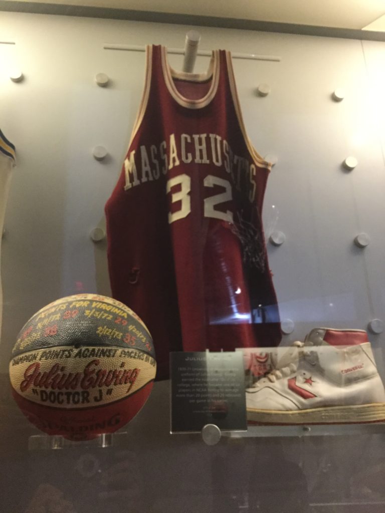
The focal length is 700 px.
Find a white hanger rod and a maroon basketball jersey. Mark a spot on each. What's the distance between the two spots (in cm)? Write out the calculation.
White hanger rod: at (198, 53), depth ≈ 163.1 cm
Maroon basketball jersey: at (193, 218), depth ≈ 147.7 cm
Difference in the image plane ≈ 39.1 cm
Depth difference = 163.1 - 147.7 = 15.4 cm
Total distance = sqrt(difference in the image plane^2 + depth difference^2) = sqrt(39.1^2 + 15.4^2) = 42.0 cm
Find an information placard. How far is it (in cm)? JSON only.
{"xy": [207, 391], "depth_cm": 129.4}
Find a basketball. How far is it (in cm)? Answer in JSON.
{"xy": [82, 366], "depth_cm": 115.0}
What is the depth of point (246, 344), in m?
1.410
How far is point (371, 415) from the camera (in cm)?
134.9
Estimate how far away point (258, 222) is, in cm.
154.3
